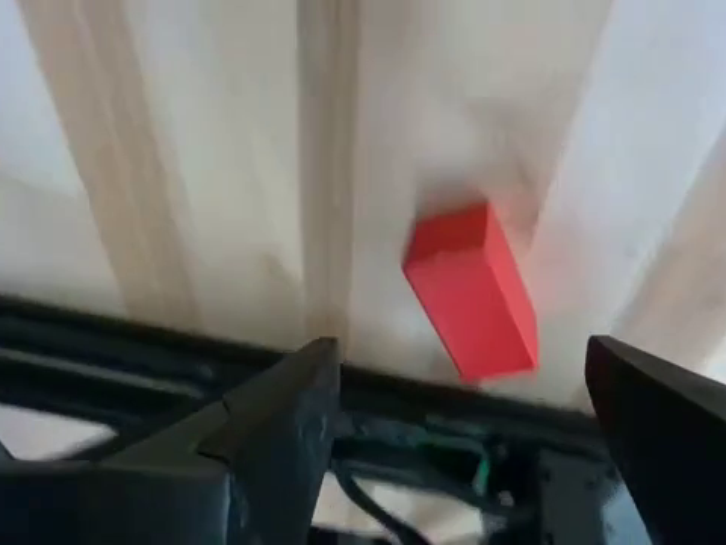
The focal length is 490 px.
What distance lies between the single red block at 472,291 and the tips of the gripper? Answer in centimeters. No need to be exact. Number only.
5

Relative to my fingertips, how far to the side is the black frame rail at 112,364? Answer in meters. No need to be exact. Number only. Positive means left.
0.16

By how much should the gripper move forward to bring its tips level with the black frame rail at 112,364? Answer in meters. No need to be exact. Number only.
0.11

